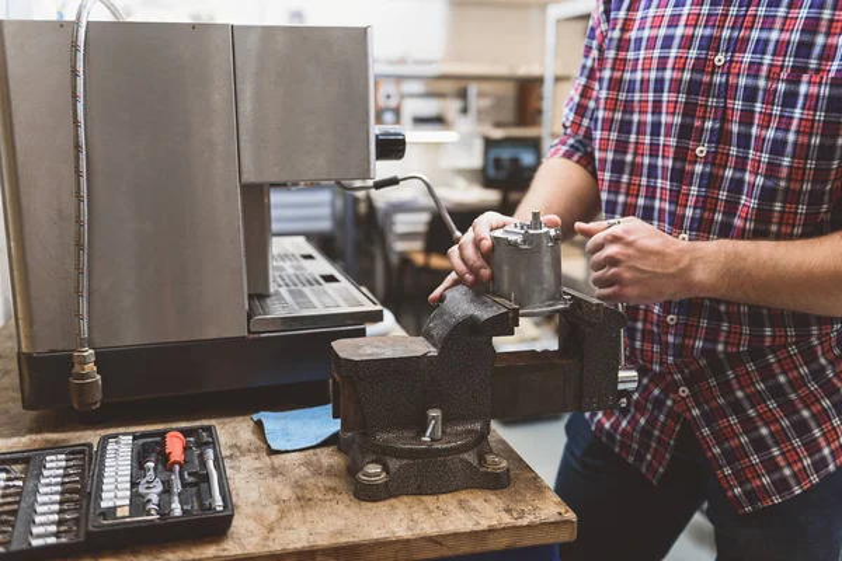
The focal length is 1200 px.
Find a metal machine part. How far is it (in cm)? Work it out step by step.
Position in the image: (465, 390)
Edges: (341, 438), (625, 320)
Size in pixels = sqrt((625 - 341)**2 + (438 - 320)**2) = 308 px
Real size ~ 29.2 cm
Distance from the camera = focal length * real size / size in pixels = 1200 * 29.2 / 308 = 113.8 cm
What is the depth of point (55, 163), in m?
1.230
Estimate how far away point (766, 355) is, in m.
1.387
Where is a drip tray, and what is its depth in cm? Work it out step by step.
Position in the image: (308, 292)
Edges: (249, 296), (382, 309)
Size in pixels = sqrt((382 - 249)**2 + (309 - 296)**2) = 134 px
Real size ~ 16.1 cm
Distance from the camera = focal length * real size / size in pixels = 1200 * 16.1 / 134 = 144.2 cm
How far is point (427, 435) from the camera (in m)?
1.132
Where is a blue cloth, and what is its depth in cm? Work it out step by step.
Position in the image: (298, 428)
Edges: (254, 421), (338, 425)
Size in pixels = sqrt((338 - 254)**2 + (425 - 421)**2) = 84 px
Real size ~ 9.0 cm
Distance from the camera = focal length * real size / size in pixels = 1200 * 9.0 / 84 = 128.6 cm
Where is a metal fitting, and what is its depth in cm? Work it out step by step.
Position in the image: (84, 382)
Edges: (83, 349), (86, 410)
Size in pixels = sqrt((86 - 83)**2 + (410 - 349)**2) = 61 px
Real size ~ 5.8 cm
Distance from the camera = focal length * real size / size in pixels = 1200 * 5.8 / 61 = 114.1 cm
